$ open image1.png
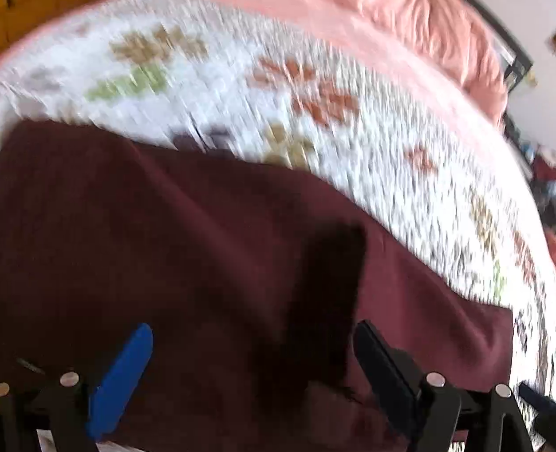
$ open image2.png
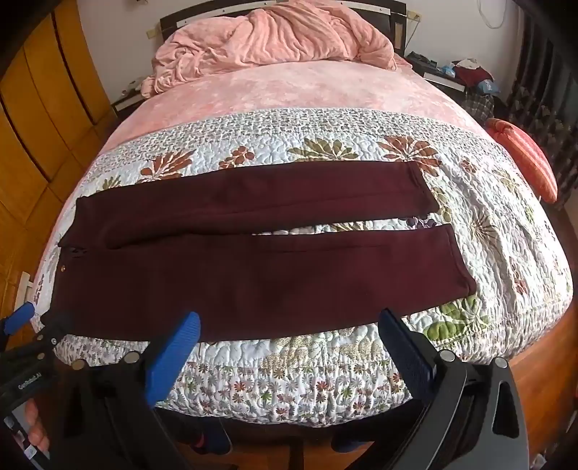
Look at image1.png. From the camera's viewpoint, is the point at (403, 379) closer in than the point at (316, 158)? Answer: Yep
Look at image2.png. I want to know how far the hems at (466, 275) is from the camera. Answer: Somewhere near 26.8 cm.
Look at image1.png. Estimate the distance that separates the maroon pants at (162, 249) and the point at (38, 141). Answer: Looks like 16.1 cm.
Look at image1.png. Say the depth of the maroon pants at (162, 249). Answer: Close to 16.2 cm.
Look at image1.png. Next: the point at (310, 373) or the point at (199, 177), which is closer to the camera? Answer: The point at (310, 373) is the nearer one.
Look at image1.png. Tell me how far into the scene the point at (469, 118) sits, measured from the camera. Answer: That's 73.4 cm.
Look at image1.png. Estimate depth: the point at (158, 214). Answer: Estimated at 17.3 cm.
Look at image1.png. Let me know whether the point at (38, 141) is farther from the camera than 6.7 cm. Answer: Yep
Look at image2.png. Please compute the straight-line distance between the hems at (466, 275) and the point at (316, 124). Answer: About 47.4 cm apart.
